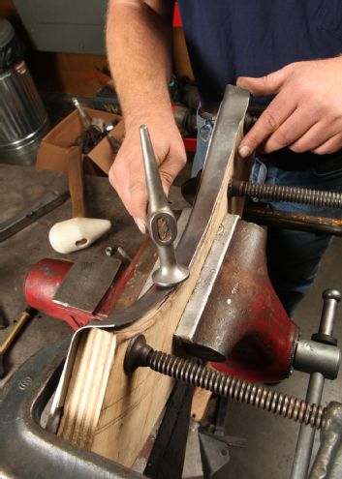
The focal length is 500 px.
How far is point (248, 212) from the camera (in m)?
0.56
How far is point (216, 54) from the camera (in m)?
0.63
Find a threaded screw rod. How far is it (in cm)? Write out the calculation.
Location: (221, 383)
Opposite edges: (128, 350), (322, 418)
Apparent size = √((322 − 128)² + (418 − 350)²) = 206 px
Physical size ≈ 14.8 cm
Depth = focal length × physical size ÷ apparent size = 500 × 14.8 ÷ 206 = 35.9 cm
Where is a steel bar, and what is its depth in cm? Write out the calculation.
Location: (190, 233)
Opposite edges: (56, 422), (248, 97)
Apparent size = √((248 − 56)² + (422 − 97)²) = 377 px
Physical size ≈ 34.5 cm
Depth = focal length × physical size ÷ apparent size = 500 × 34.5 ÷ 377 = 45.8 cm
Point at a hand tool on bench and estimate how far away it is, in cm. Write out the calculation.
Location: (78, 222)
Opposite edges: (75, 251), (77, 147)
Apparent size = √((77 − 75)² + (251 − 147)²) = 104 px
Physical size ≈ 15.8 cm
Depth = focal length × physical size ÷ apparent size = 500 × 15.8 ÷ 104 = 76.0 cm
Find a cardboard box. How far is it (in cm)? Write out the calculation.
Location: (68, 137)
Opposite edges: (37, 155), (123, 133)
Apparent size = √((123 − 37)² + (155 − 133)²) = 89 px
Physical size ≈ 20.0 cm
Depth = focal length × physical size ÷ apparent size = 500 × 20.0 ÷ 89 = 112.4 cm
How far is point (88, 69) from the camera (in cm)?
157.4
